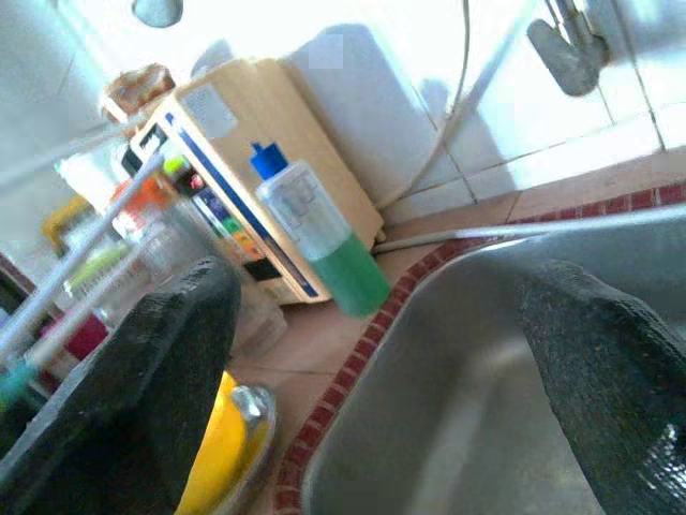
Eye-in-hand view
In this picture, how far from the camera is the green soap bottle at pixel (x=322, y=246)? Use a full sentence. In this image, the depth of the green soap bottle at pixel (x=322, y=246) is roughly 42.0 centimeters.
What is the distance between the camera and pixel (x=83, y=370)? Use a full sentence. The distance from the camera to pixel (x=83, y=370) comes out to 6.1 centimeters.
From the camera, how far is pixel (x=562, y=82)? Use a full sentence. The camera sees pixel (x=562, y=82) at a depth of 32.0 centimeters.
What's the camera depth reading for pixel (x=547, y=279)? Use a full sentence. Relative to the camera, pixel (x=547, y=279) sits at a depth of 8.9 centimeters.
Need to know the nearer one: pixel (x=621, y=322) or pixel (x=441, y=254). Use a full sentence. In this photo, of pixel (x=621, y=322) and pixel (x=441, y=254), the one closer to the camera is pixel (x=621, y=322).
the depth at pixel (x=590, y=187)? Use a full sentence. Looking through the camera, pixel (x=590, y=187) is about 39.8 centimeters away.
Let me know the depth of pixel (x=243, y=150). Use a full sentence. Pixel (x=243, y=150) sits 44.0 centimeters from the camera.
